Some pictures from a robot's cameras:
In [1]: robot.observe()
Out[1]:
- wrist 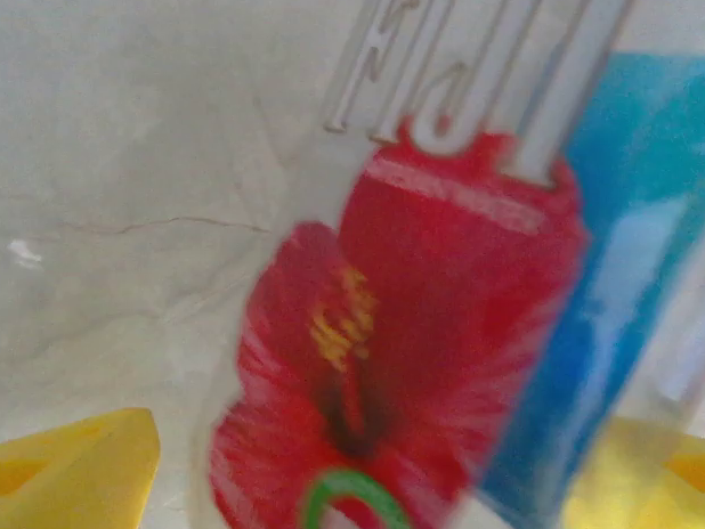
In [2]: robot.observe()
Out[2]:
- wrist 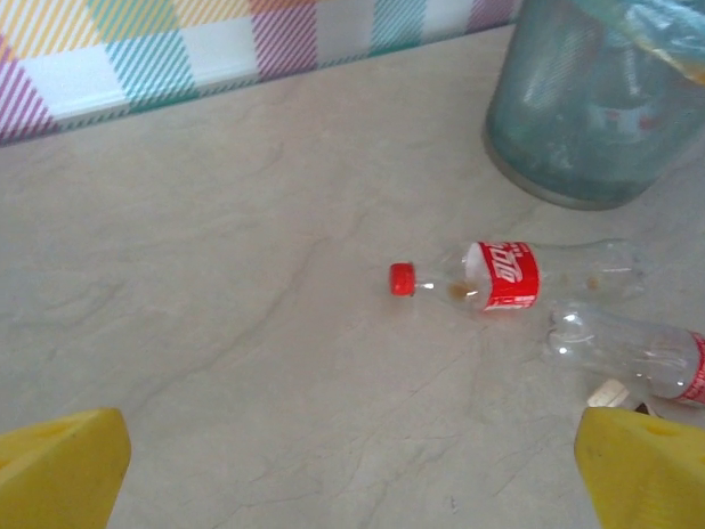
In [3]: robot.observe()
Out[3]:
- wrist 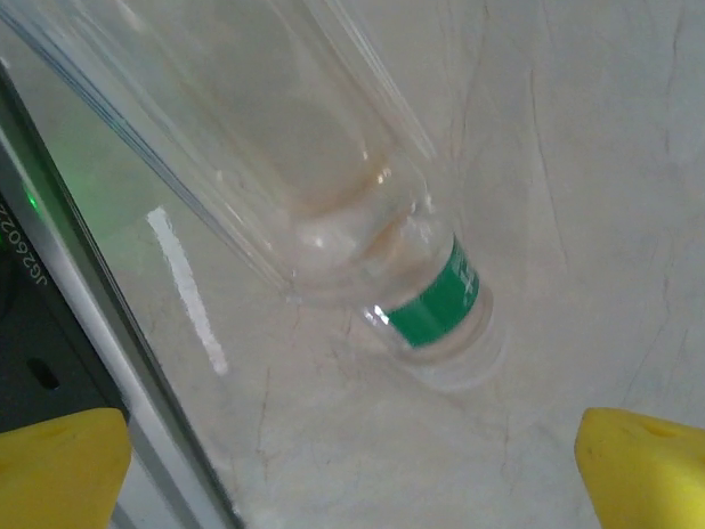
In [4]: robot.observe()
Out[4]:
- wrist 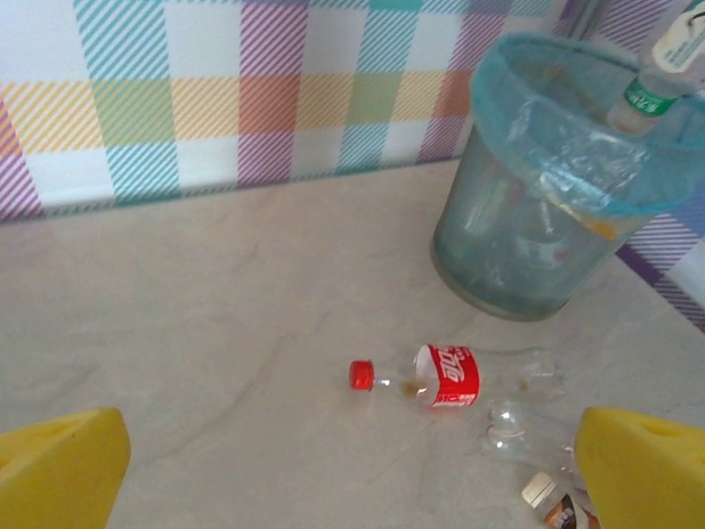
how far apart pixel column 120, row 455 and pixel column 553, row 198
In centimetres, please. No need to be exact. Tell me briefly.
Around 44 cm.

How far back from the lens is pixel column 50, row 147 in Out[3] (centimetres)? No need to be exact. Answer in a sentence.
The camera is 14 cm from pixel column 50, row 147 in Out[3].

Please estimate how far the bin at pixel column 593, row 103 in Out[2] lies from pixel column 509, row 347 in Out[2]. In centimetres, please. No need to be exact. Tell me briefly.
Best guess: 25 cm.

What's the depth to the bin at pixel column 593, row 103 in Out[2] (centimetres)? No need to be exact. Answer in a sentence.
I'd estimate 42 cm.

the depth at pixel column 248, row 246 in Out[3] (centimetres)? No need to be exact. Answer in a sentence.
I'd estimate 16 cm.

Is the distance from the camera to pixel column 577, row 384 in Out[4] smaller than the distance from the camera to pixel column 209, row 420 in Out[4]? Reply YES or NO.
NO.

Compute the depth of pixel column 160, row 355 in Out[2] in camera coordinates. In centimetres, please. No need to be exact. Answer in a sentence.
It's 39 cm away.

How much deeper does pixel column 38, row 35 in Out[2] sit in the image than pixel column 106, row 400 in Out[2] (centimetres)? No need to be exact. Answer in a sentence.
My estimate is 10 cm.

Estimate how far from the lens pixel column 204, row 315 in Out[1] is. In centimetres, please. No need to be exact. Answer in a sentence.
I'd estimate 10 cm.

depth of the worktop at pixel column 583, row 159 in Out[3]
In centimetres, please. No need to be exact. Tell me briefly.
Around 17 cm.

